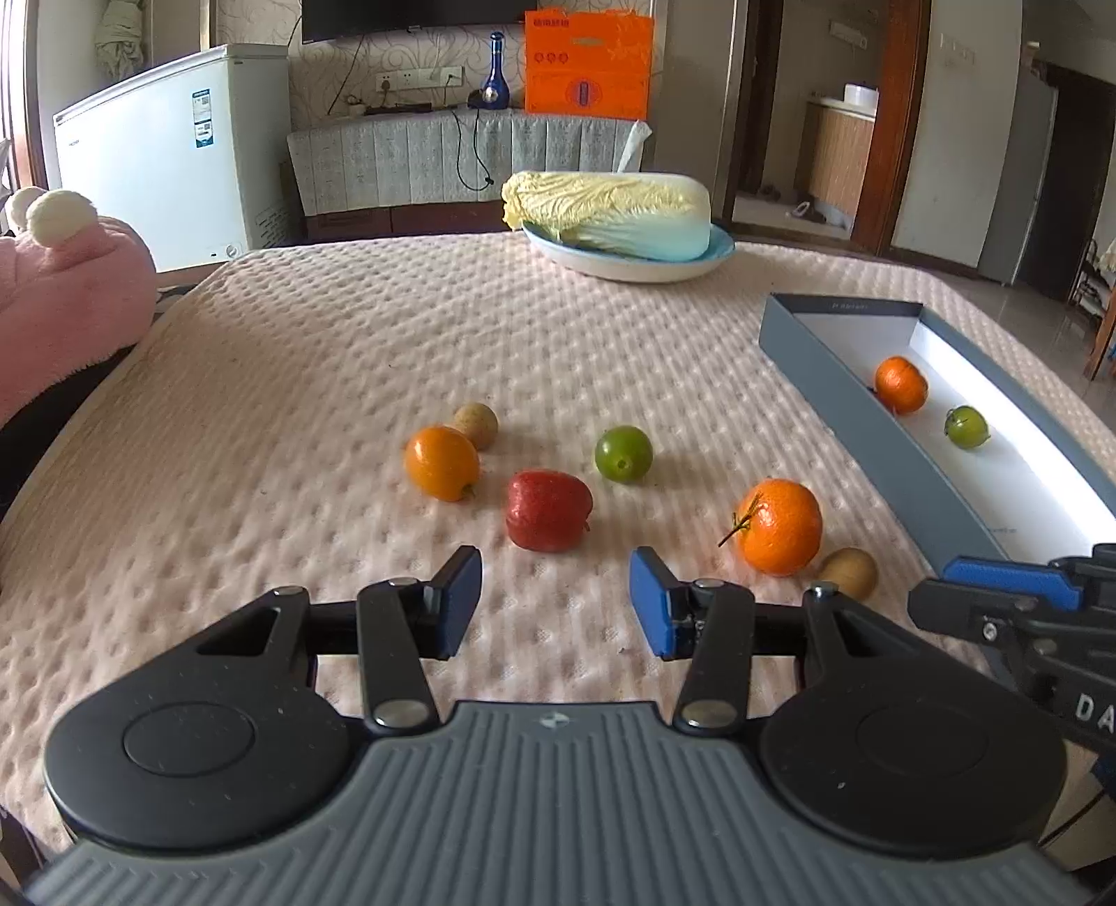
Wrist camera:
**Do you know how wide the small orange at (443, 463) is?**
1.3 inches

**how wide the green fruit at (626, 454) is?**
1.1 inches

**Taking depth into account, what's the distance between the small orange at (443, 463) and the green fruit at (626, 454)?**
3.1 inches

